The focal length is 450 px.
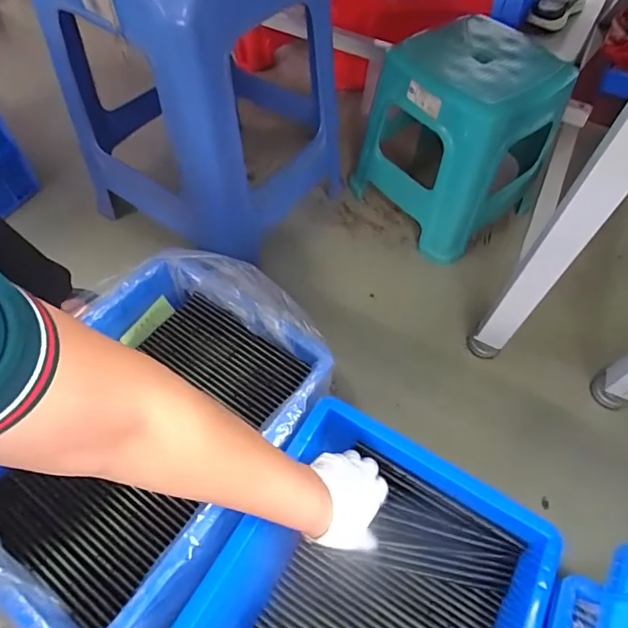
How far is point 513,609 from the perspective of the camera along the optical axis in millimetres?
500

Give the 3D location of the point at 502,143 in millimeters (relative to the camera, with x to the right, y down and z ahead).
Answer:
(274, -248, 649)

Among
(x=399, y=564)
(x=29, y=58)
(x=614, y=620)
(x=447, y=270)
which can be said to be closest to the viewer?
(x=614, y=620)

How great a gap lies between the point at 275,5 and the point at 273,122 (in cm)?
40.2

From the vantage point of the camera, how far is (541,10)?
3.858ft

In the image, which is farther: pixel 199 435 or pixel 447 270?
pixel 447 270

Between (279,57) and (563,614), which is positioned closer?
(563,614)

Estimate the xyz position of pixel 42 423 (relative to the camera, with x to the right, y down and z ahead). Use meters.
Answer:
(-0.145, 0.059, 0.248)

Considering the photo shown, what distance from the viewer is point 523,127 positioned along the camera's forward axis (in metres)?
0.640

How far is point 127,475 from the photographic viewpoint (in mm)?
311

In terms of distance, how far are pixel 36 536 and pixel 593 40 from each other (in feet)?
4.598

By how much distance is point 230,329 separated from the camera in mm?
647

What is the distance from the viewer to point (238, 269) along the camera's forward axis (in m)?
0.656

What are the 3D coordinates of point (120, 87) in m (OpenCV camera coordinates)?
(-0.514, -0.603, 1.207)

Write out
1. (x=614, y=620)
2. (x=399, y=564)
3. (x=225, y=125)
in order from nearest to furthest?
(x=614, y=620), (x=399, y=564), (x=225, y=125)

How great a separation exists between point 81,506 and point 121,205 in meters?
0.515

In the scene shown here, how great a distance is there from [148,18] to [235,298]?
1.102ft

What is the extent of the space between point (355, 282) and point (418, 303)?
11.2 cm

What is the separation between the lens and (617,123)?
0.386 meters

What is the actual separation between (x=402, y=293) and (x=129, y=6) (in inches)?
21.44

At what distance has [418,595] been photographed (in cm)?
51.2

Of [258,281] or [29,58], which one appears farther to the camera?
[29,58]

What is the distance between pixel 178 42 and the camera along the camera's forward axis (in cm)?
50.8
